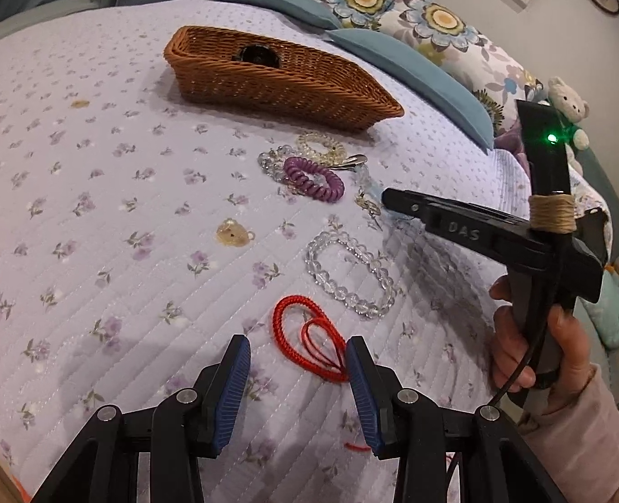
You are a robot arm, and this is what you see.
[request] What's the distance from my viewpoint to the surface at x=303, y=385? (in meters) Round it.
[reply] Roughly 0.12 meters
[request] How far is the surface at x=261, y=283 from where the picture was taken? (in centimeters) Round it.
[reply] Roughly 15 centimeters
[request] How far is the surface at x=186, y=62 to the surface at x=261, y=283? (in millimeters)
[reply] Roughly 212 millimeters
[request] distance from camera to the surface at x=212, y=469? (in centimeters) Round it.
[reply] Roughly 8 centimeters
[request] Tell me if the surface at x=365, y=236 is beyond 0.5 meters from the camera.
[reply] Nope
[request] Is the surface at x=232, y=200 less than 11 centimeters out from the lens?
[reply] Nope
